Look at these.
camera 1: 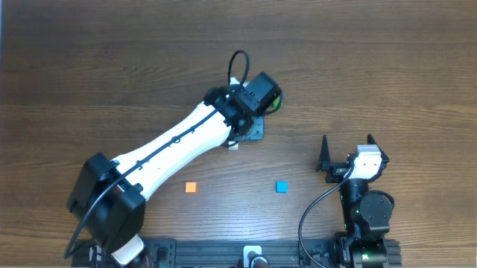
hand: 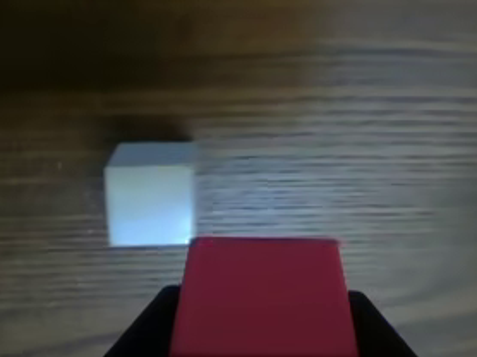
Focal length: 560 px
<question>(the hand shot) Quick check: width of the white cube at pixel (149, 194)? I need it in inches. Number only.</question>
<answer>1.0</answer>
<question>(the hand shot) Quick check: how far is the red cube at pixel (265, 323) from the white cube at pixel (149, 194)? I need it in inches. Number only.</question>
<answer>3.4</answer>
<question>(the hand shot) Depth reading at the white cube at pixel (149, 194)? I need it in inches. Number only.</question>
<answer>6.3</answer>
